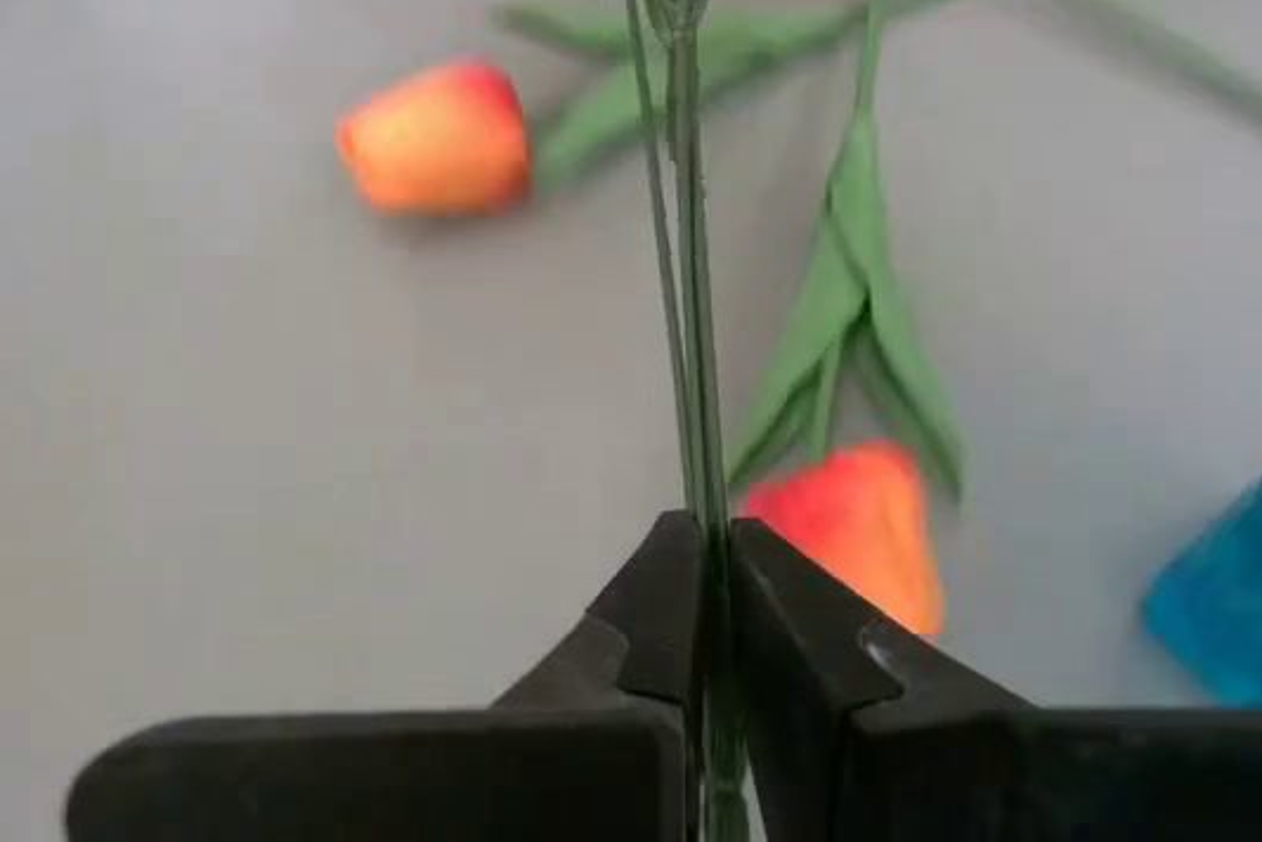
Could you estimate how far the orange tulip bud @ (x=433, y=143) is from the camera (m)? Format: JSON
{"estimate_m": 0.175}
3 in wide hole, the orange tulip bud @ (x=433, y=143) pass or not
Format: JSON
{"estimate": true}
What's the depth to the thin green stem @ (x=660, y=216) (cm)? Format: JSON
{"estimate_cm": 20.0}
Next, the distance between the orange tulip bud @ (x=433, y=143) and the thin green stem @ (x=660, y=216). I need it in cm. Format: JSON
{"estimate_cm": 5.9}
